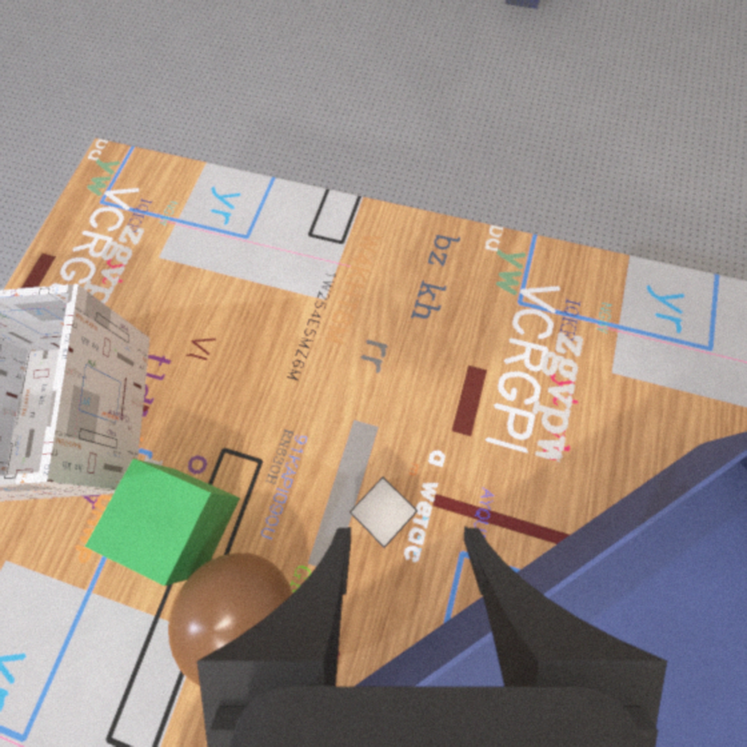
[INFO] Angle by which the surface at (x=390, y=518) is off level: 0°
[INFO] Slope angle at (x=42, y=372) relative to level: 0°
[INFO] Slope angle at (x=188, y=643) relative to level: 24°
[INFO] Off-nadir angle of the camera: 18°
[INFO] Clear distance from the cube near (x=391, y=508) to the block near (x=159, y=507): 3.0 in
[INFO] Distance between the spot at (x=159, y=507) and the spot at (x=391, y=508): 5.1 in
